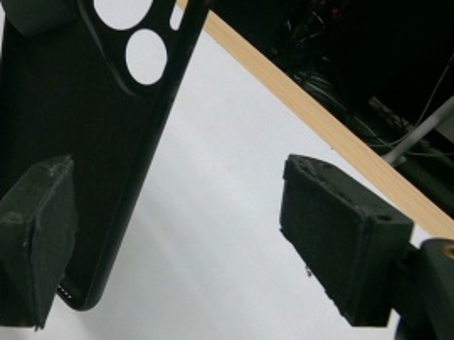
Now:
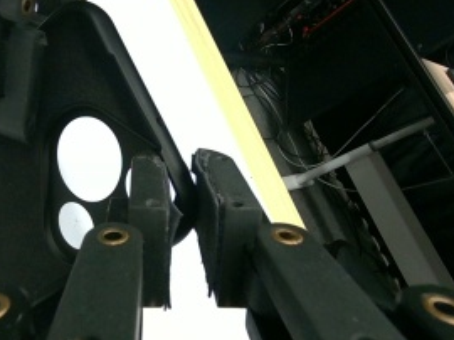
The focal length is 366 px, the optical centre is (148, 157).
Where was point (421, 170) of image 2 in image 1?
out of view
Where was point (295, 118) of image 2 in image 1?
[357, 100]
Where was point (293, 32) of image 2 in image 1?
[322, 19]
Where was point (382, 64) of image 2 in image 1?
[434, 11]
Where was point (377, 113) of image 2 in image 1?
[450, 62]
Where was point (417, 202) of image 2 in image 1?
out of view
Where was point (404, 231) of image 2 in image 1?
out of view
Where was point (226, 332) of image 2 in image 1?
hidden
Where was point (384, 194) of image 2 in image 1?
out of view
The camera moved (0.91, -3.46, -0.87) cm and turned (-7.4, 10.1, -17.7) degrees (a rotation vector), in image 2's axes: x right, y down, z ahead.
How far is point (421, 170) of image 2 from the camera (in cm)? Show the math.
Same point in image 1: out of view, so can't triangulate
Estimated depth ≈ 168.6 cm
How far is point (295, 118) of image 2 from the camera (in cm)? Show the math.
Same point in image 1: (357, 100)
Lens distortion: small
Corrected for the turn = (357, 100) rotated by (7.4, -10.1, 17.7) degrees = (296, 111)
Parallax in y = 111 − 118 = -7 px, too small to triangulate
Estimated depth ≈ 172.5 cm
